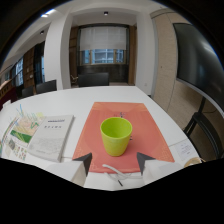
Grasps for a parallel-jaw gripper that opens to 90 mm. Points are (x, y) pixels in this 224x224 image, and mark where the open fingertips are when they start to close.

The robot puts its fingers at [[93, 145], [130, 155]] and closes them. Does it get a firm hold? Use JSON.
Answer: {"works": false, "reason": "slips"}

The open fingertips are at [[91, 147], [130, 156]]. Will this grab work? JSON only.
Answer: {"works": false, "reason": "slips"}

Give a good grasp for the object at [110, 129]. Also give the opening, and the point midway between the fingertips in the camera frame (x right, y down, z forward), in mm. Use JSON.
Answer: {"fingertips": [[97, 134], [133, 136]], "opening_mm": 90, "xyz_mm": [9, 57, 210]}

